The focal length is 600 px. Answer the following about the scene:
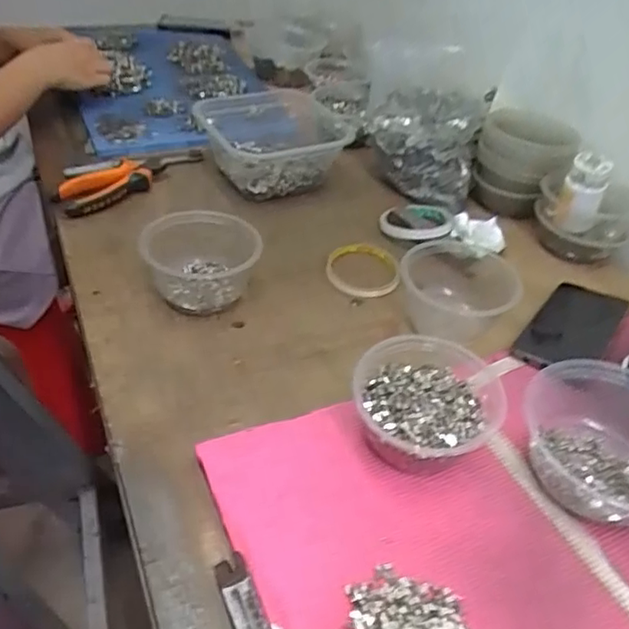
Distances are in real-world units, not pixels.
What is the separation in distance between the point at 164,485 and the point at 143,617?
78.8 centimetres

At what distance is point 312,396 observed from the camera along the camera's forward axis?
538 mm

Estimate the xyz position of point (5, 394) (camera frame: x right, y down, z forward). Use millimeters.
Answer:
(-420, 109, 818)

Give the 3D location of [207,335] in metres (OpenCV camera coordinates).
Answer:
(-0.102, 0.020, 0.574)

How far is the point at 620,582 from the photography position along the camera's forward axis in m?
0.41

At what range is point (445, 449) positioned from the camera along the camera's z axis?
42.4 cm

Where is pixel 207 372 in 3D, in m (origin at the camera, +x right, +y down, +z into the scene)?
(-0.095, 0.052, 0.534)

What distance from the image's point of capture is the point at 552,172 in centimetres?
70.8

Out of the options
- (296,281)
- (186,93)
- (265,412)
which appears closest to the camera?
(265,412)

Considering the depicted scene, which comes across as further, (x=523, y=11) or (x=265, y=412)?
(x=523, y=11)

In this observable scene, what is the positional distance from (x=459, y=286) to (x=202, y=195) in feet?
1.13

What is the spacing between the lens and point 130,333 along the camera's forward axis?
0.57 metres

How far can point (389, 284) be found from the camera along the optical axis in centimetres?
64.8

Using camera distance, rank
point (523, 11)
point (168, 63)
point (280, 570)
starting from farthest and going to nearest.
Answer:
point (168, 63)
point (523, 11)
point (280, 570)

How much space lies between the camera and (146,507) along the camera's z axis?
1.425 ft

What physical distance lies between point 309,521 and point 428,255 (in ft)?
0.99

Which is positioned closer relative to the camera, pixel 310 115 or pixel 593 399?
pixel 593 399

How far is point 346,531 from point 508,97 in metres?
0.63

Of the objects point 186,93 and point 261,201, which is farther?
point 186,93

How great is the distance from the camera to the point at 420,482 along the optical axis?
0.46 meters

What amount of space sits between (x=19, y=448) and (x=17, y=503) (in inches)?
9.49

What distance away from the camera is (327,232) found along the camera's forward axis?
701 millimetres

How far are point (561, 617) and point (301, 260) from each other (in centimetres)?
42.2
